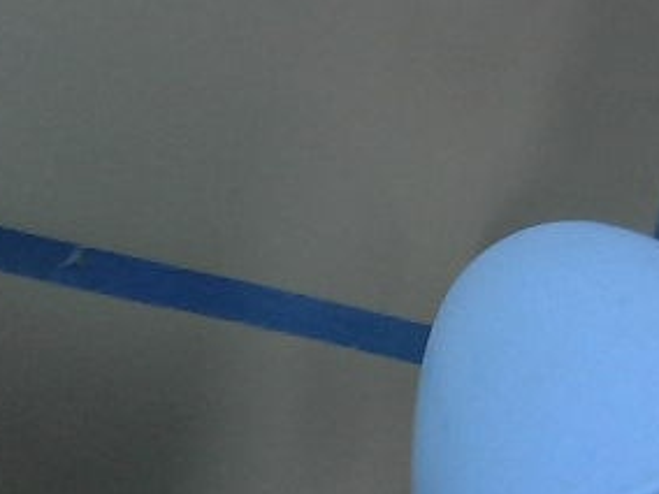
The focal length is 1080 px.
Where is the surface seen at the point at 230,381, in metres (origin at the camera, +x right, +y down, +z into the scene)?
(-0.023, 0.032, 0.258)

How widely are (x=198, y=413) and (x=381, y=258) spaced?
0.187 feet

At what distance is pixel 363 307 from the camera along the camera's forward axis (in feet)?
0.852

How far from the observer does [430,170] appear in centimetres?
25.7

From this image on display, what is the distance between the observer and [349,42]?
0.250 metres

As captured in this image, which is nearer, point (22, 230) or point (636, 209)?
point (22, 230)

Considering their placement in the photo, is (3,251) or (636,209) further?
(636,209)

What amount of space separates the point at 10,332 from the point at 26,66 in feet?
0.200

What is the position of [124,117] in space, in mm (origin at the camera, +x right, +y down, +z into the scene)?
(-47, -30, 245)

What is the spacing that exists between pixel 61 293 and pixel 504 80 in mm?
116

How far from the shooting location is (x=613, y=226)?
26.5 cm

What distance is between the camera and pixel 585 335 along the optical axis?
162mm

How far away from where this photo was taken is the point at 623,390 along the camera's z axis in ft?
0.472

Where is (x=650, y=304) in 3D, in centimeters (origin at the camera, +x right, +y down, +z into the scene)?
(5.2, 0.9, 17.4)

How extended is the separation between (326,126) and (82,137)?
5.6 centimetres

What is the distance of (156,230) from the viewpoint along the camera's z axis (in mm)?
250

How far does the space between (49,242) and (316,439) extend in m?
0.079

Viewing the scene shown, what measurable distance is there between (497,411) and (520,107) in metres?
0.118

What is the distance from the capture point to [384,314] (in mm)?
260

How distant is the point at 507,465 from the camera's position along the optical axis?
14.4 cm
